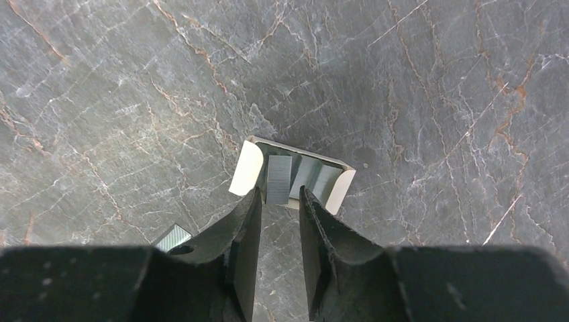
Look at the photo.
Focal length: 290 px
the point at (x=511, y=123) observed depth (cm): 18
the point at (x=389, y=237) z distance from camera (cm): 20
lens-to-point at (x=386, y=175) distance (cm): 18
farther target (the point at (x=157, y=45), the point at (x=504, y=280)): point at (x=157, y=45)
